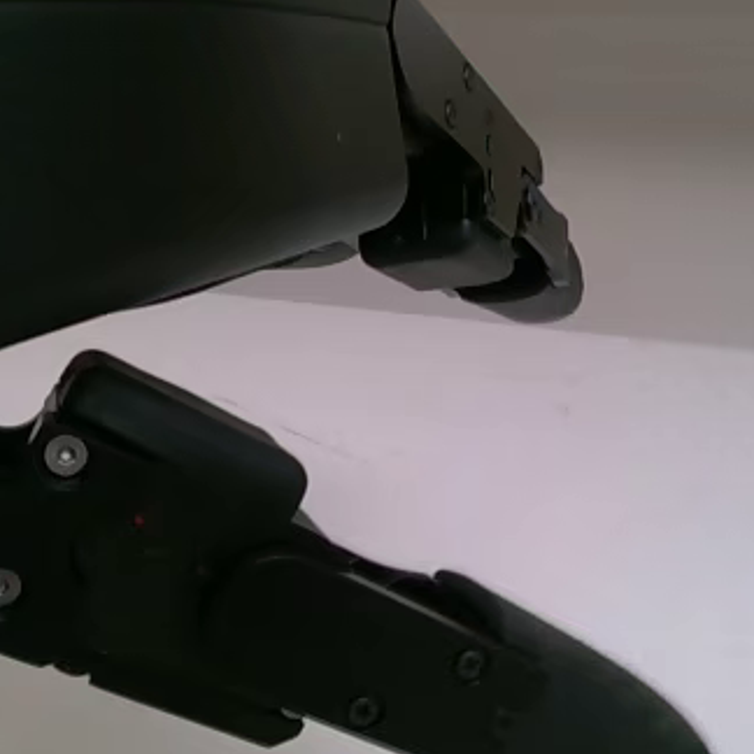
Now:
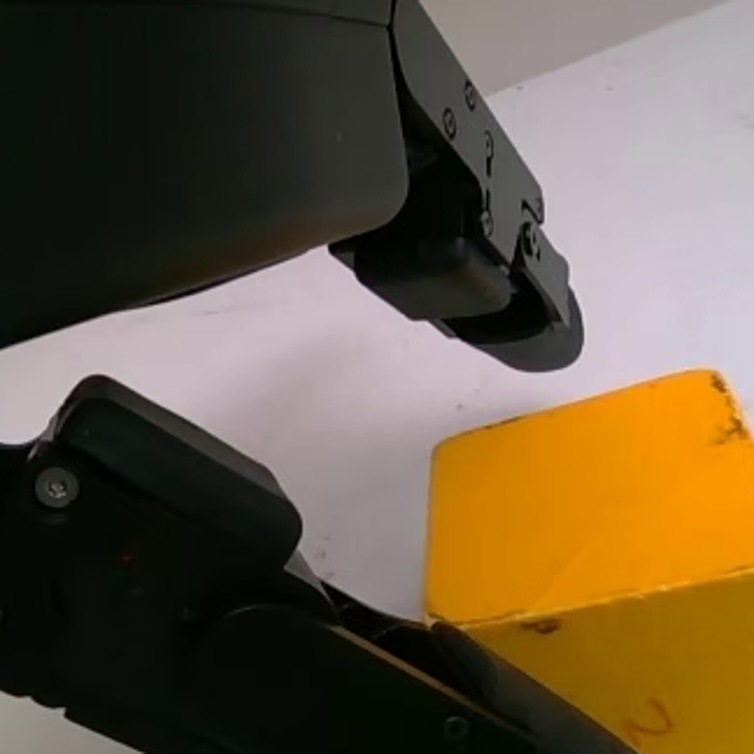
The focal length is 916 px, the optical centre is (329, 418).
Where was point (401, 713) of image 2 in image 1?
on the gripper
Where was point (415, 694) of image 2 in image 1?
on the gripper
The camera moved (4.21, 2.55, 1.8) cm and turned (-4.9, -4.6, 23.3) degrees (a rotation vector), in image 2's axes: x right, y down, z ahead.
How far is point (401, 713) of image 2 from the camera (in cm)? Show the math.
In image 1: it moves with the camera, so can't triangulate
Depth ≈ 8.8 cm
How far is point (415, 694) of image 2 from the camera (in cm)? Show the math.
In image 1: it moves with the camera, so can't triangulate
Depth ≈ 8.8 cm
